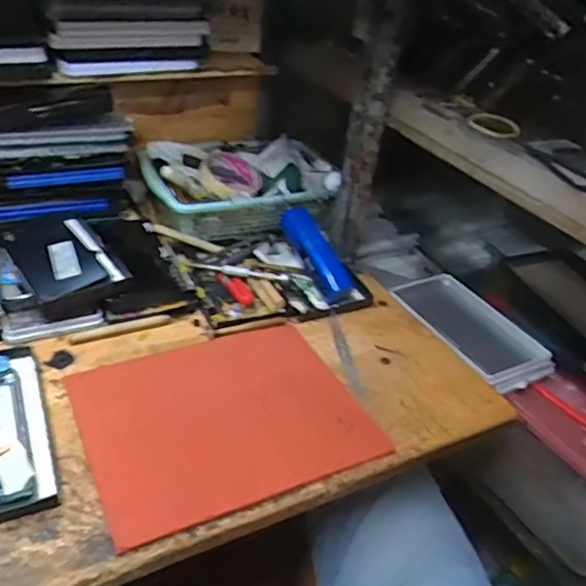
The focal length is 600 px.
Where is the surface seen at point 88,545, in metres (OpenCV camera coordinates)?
(-0.151, 0.186, 0.436)

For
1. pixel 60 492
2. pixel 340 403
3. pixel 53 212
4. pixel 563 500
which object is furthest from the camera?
pixel 53 212

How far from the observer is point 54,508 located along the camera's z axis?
0.46 metres

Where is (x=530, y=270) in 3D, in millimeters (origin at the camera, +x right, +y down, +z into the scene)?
(289, -27, 750)

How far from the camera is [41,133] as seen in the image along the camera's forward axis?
2.225 ft

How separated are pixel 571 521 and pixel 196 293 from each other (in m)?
0.47

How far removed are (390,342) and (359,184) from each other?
19.3 cm

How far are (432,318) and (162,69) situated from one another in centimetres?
45.7

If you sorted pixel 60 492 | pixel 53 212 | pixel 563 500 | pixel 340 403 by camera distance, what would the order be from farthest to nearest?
pixel 53 212 → pixel 563 500 → pixel 340 403 → pixel 60 492

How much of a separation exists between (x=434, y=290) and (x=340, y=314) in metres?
0.16

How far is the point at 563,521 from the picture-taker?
2.157 ft

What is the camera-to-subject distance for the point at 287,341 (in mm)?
620

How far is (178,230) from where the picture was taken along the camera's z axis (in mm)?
772

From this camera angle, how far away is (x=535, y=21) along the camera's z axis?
54.2cm

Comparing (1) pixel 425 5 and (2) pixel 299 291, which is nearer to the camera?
(1) pixel 425 5

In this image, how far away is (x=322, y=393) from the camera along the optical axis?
1.902ft

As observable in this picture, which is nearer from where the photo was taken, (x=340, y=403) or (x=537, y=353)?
(x=340, y=403)

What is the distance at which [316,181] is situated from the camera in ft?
2.72

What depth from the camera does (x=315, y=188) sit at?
2.677ft

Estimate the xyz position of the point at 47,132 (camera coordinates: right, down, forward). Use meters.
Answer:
(-0.284, -0.185, 0.680)

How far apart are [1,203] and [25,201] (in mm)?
27

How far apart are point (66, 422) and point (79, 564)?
0.14m
